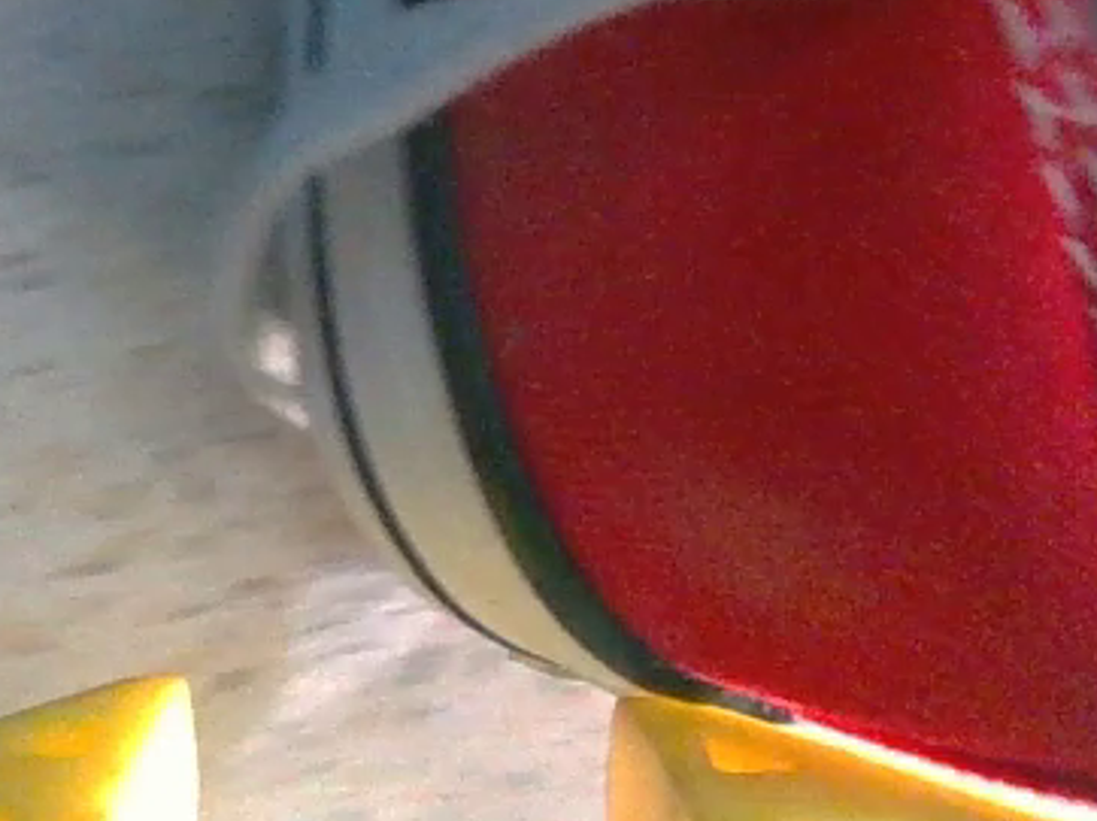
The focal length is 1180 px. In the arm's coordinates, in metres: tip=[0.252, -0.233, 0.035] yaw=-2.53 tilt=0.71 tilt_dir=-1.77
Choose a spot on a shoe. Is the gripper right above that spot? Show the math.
Shoe: pixel (710, 262)
Spot straight below the gripper: (277, 676)
Error right in the picture: about 0.005 m
Error up in the picture: about 0.038 m
Picture right, in the arm's axes = (cos(yaw), sin(yaw)) = (cos(-2.53), sin(-2.53)) = (-0.819, -0.574)
Picture up, in the arm's axes = (-sin(yaw), cos(yaw)) = (0.574, -0.819)
Move = error right * picture right + error up * picture up = 0.005 * (-0.819, -0.574) + 0.038 * (0.574, -0.819) = (0.018, -0.034) m
Goal = tip + move = (0.252, -0.233) + (0.018, -0.034) = (0.270, -0.267) m
Length of the move = sqrt(0.018^2 + (-0.034)^2) = 0.038 m
Lined up (within 0.02 m)? 0.038 >= 0.02, so no
